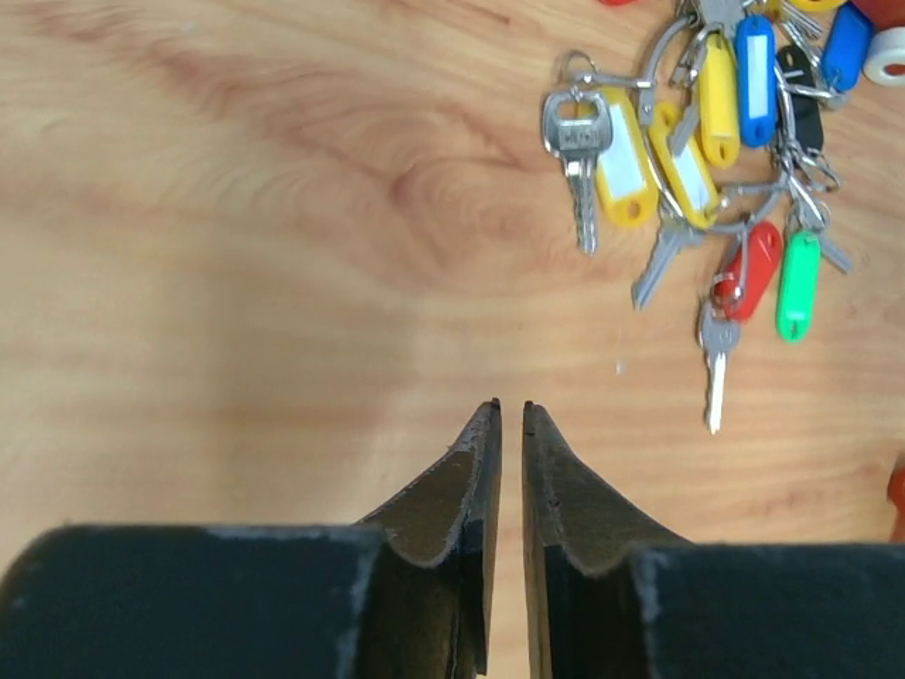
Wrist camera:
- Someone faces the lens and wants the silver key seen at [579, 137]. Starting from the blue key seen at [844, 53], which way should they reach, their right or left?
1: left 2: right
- 2: right
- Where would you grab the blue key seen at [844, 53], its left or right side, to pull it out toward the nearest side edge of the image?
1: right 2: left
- 1: right
